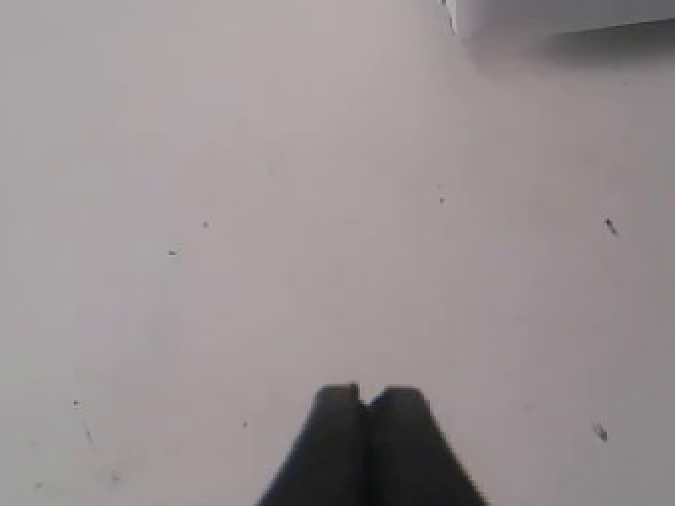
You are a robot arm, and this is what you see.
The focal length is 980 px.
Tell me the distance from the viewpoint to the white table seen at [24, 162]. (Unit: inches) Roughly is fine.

15 in from the camera.

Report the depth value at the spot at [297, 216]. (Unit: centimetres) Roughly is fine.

33 cm.

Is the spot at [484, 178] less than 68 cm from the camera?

Yes.

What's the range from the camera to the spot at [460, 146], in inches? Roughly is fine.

It's roughly 14 in from the lens.

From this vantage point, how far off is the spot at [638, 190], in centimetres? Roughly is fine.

It's 33 cm away.

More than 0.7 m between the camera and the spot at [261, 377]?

No.

